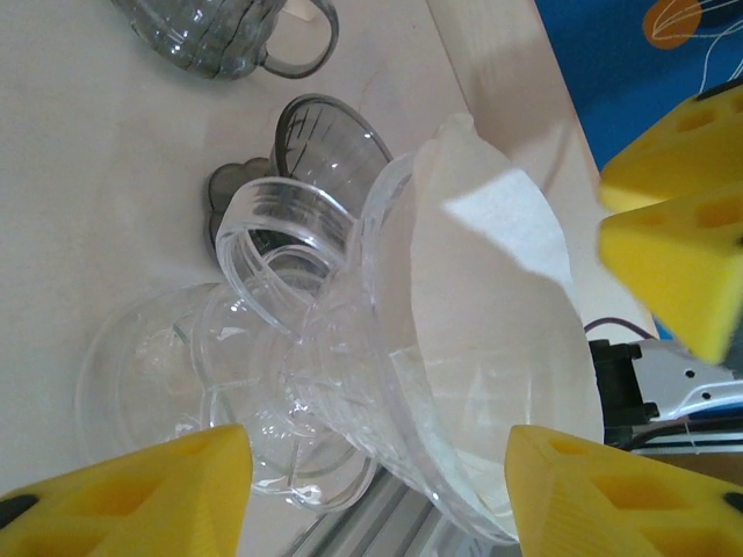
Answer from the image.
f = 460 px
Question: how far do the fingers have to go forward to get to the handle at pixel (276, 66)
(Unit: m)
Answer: Roughly 0.284 m ahead of the tips.

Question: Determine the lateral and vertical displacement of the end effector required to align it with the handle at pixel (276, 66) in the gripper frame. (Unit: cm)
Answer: Move the gripper 7.1 cm to the left and 6.8 cm up.

